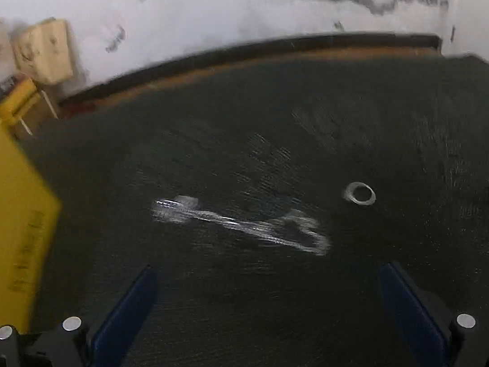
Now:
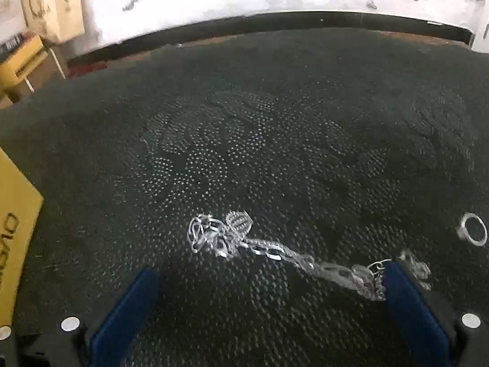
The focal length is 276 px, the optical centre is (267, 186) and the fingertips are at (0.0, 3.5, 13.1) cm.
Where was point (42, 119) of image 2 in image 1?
[45, 151]
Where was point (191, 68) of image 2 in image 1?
[175, 100]
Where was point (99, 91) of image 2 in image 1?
[92, 125]
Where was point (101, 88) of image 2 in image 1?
[93, 123]
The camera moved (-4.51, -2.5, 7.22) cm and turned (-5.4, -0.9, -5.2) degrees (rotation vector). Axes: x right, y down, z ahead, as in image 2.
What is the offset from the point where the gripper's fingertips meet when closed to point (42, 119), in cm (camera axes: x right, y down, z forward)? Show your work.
Same point in image 1: (45, 151)
Lens distortion: too large to triangulate
Estimated depth ≈ 20.5 cm
Right of the camera ≈ -22.9 cm
Down from the camera ≈ -6.8 cm
From the fingertips = (right, down, depth) − fingertips = (-22.9, -6.8, 20.5) − (0.0, 3.5, 13.1) = (-22.9, -10.3, 7.4) cm
If I closed now, would that point be between the fingertips? no
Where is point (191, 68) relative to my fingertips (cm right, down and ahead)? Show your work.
Same point in image 1: (175, 100)
Lens distortion: too large to triangulate
Estimated depth ≈ 22.2 cm
Right of the camera ≈ -6.7 cm
Down from the camera ≈ -10.5 cm
From the fingertips = (right, down, depth) − fingertips = (-6.7, -10.5, 22.2) − (0.0, 3.5, 13.1) = (-6.7, -14.0, 9.1) cm
If I closed now, would that point be between the fingertips? no
